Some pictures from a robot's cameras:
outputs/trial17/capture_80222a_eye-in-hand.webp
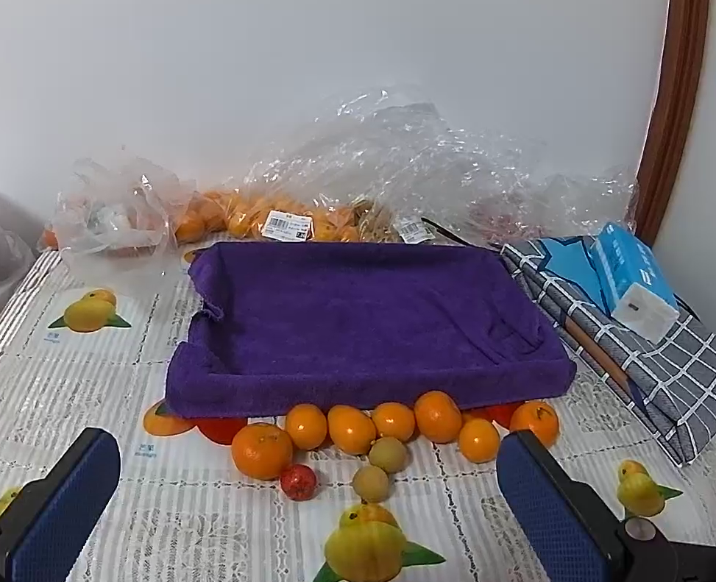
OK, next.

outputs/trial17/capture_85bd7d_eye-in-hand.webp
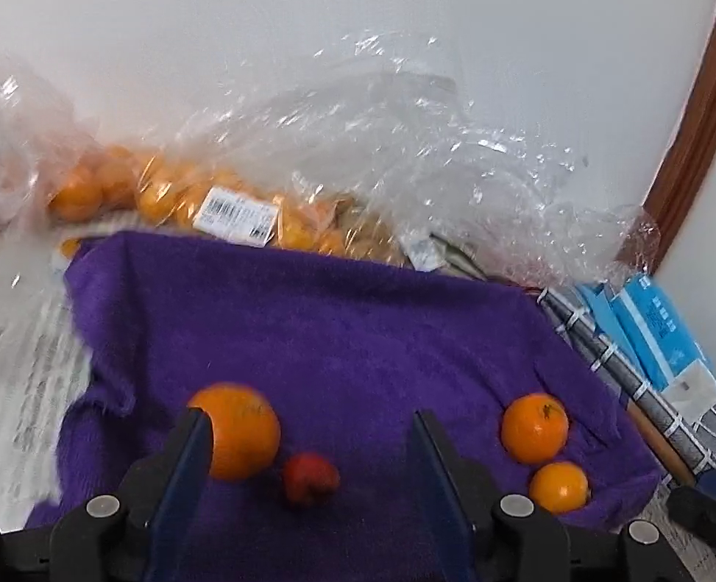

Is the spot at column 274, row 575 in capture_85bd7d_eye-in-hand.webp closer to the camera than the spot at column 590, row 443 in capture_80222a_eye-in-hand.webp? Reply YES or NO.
YES.
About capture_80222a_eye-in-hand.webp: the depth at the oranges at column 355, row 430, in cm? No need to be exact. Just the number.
31
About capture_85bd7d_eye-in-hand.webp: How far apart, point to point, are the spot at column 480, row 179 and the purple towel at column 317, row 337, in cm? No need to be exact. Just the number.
29
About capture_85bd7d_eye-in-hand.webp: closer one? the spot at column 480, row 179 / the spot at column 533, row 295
spot at column 533, row 295
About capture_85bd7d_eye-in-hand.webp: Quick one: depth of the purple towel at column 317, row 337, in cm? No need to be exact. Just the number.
28
